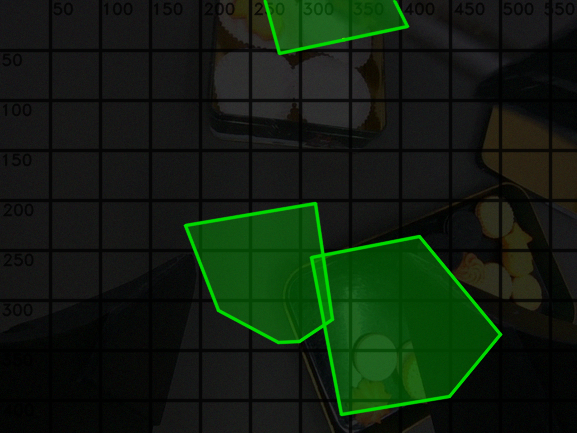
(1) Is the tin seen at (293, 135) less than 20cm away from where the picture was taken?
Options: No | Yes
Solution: No
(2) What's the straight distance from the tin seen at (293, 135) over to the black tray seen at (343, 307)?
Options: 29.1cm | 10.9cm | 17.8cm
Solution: 17.8cm
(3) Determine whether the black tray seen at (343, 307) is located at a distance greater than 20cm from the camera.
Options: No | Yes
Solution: Yes
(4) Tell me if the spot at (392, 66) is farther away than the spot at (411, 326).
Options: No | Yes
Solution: Yes
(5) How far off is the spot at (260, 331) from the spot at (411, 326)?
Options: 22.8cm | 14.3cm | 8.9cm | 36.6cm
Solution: 22.8cm
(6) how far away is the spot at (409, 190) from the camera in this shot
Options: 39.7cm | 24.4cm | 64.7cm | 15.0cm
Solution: 39.7cm
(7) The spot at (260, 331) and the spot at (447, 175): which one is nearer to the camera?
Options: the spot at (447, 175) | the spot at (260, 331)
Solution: the spot at (260, 331)
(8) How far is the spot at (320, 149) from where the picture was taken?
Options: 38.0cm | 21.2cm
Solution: 38.0cm
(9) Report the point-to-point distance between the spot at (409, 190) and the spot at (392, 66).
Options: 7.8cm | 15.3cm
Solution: 15.3cm
